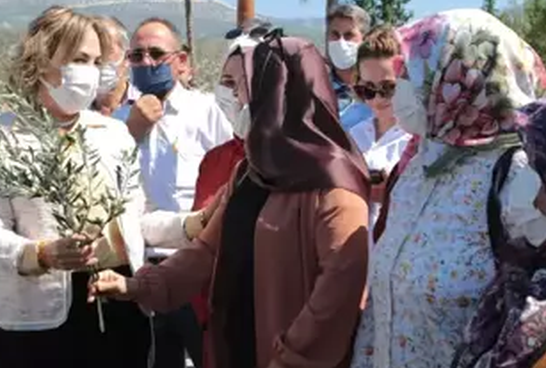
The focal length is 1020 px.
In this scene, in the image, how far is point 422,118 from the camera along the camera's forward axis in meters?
2.68

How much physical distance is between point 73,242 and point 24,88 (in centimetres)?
66

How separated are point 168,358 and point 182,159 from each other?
1.04 m

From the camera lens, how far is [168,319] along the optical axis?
186 inches

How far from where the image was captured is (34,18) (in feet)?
11.8

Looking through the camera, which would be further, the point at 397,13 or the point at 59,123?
the point at 397,13

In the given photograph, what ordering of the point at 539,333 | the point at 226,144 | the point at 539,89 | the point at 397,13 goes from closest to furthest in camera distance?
the point at 539,333 → the point at 539,89 → the point at 226,144 → the point at 397,13

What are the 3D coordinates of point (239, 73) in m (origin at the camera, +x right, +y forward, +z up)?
(-0.12, 3.48, 0.37)

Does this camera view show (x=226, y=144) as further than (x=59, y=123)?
Yes

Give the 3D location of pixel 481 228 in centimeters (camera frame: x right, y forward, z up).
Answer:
(50, 254, -11)

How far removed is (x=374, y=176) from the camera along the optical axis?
4071mm

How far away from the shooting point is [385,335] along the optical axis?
8.93 ft

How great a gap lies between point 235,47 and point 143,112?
3.35 feet

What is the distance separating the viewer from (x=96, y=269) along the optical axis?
132 inches

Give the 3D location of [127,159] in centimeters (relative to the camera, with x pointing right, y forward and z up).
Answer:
(-50, 348, 9)

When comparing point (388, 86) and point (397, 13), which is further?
point (397, 13)

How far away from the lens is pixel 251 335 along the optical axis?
319 centimetres

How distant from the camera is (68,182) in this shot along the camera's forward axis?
3.15 metres

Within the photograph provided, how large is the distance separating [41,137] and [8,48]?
2.10ft

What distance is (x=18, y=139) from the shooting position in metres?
3.37

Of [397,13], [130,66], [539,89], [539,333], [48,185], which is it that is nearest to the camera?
[539,333]

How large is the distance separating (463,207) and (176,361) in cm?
252

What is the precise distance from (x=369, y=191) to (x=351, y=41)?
331 centimetres
